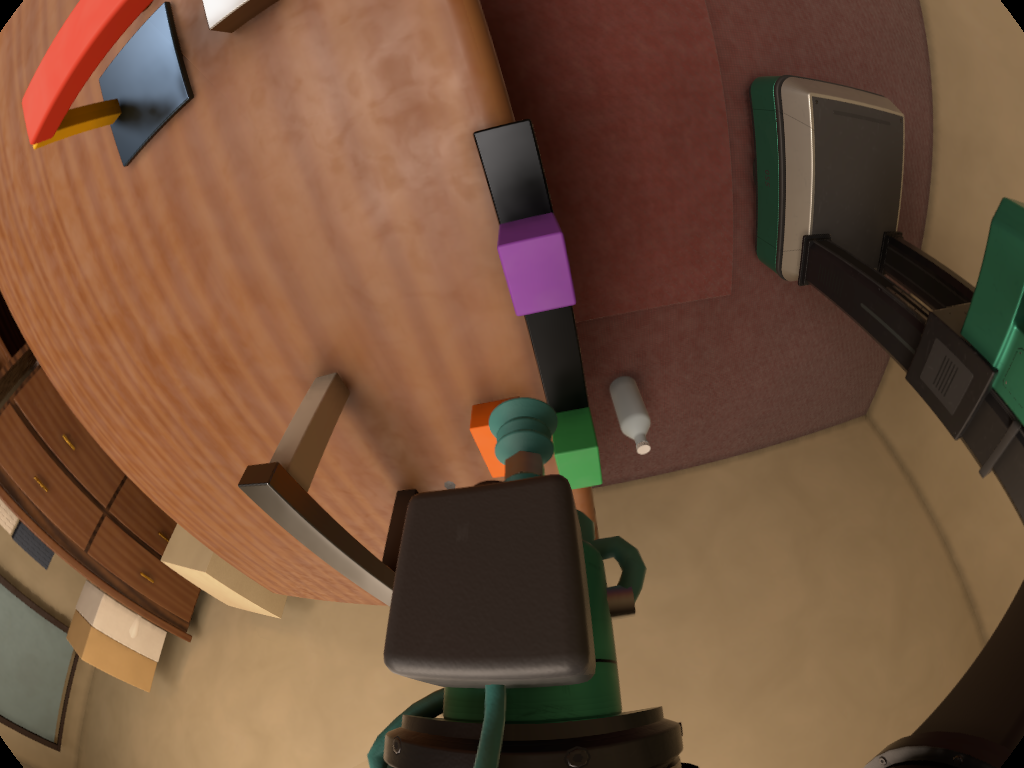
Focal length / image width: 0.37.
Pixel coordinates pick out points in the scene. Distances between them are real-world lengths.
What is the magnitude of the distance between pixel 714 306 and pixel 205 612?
10.126ft

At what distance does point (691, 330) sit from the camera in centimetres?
114.5

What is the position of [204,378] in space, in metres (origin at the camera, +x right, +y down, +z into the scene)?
(-0.378, -0.007, 0.352)

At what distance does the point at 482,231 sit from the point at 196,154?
0.273 m

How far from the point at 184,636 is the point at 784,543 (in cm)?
312.0

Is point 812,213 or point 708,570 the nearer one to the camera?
point 812,213

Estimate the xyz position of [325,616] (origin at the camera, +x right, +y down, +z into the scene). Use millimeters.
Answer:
(-905, 1128, 1417)

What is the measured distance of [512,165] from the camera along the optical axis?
222 mm

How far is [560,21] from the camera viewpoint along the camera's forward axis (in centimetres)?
58.1

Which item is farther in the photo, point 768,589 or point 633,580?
point 768,589

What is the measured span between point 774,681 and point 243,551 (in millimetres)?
1713

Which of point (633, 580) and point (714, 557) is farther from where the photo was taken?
point (714, 557)

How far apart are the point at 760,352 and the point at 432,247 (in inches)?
53.52

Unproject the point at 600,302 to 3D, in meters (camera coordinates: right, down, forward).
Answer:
(0.264, -0.243, 1.077)

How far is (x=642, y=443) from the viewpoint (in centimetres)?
105.8

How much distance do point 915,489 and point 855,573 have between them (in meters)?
0.641

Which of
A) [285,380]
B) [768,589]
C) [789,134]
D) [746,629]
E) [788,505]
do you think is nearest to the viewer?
[285,380]

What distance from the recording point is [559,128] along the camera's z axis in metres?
0.765

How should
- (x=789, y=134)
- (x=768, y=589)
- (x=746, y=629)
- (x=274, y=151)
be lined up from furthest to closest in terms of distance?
(x=768, y=589) > (x=746, y=629) > (x=789, y=134) > (x=274, y=151)

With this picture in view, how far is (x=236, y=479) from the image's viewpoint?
0.485 metres

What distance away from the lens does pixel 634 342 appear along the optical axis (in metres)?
1.179

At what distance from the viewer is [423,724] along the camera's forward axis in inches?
1.80

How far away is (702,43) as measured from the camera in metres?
0.576
